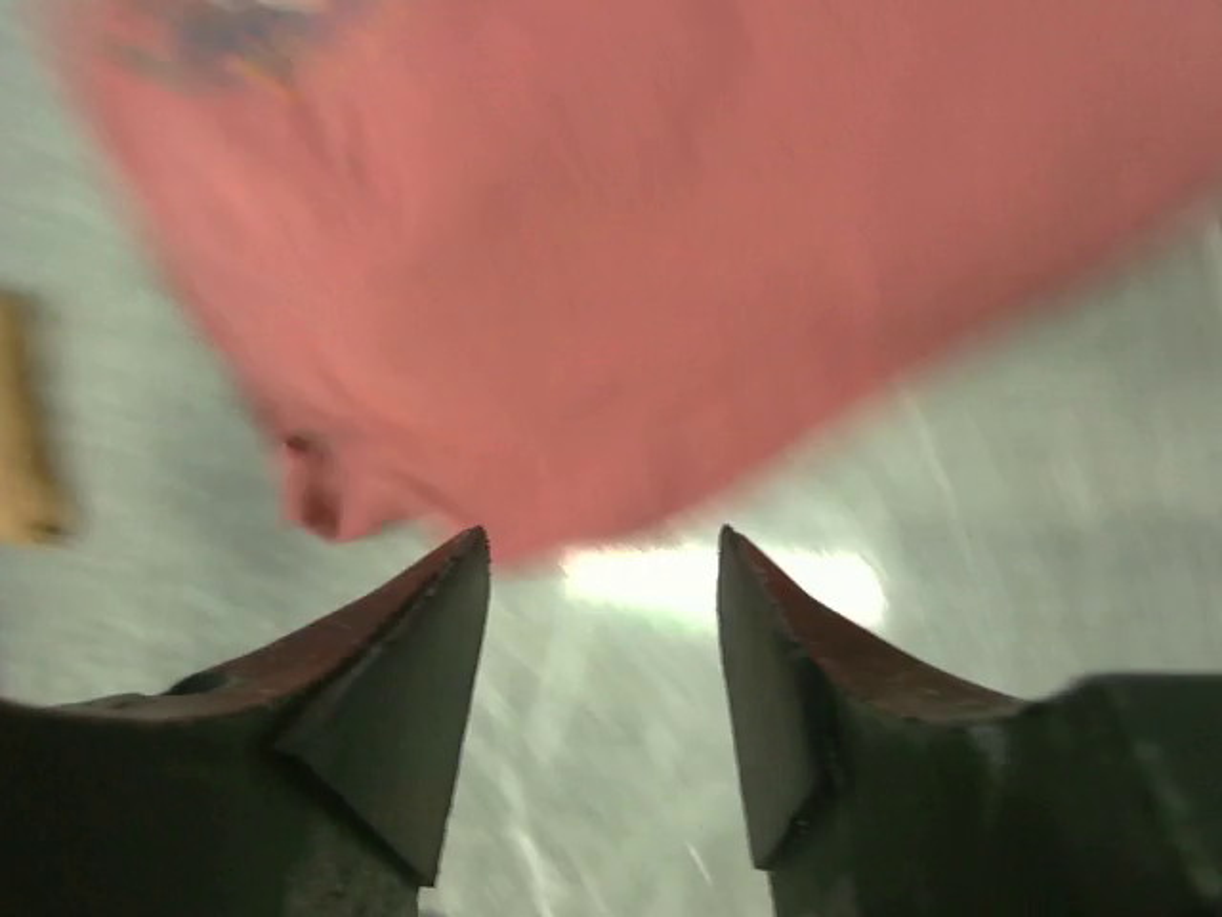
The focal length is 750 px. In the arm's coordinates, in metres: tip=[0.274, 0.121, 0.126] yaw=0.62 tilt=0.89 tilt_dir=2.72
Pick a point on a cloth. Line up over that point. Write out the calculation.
Cloth: at (531, 266)
Where the gripper would land: (802, 468)
Error right in the image ≈ -0.110 m
Error up in the image ≈ 0.071 m
Image right, in the arm's axes = (cos(yaw), sin(yaw)) = (cos(0.62), sin(0.62)) = (0.814, 0.581)
Image up, in the arm's axes = (-sin(yaw), cos(yaw)) = (-0.581, 0.814)
Move = error right × image right + error up × image up = -0.110 × (0.814, 0.581) + 0.071 × (-0.581, 0.814) = (-0.131, -0.006) m
New position = tip + move = (0.274, 0.121) + (-0.131, -0.006) = (0.143, 0.115) m
Length of the move = √((-0.131)² + (-0.006)²) = 0.131 m
Already lined up (within 0.02 m)? 0.131 ≥ 0.02, so no
